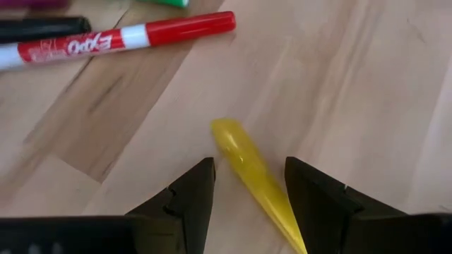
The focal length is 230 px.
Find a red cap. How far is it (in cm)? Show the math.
Location: (191, 28)
Edges: (148, 35), (234, 19)
Apparent span = √((234 - 148)² + (35 - 19)²) = 87 px
True span ≈ 4.5 cm
Depth = focal length · true span / apparent span = 230 · 4.5 / 87 = 11.9 cm
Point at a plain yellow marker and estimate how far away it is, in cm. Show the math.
Location: (255, 176)
Edges: (250, 193), (274, 177)
Apparent span = √((274 - 250)² + (193 - 177)²) = 29 px
True span ≈ 1.4 cm
Depth = focal length · true span / apparent span = 230 · 1.4 / 29 = 11.1 cm
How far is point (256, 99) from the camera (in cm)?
12.2
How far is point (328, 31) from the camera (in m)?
0.14
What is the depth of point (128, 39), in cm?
11.4
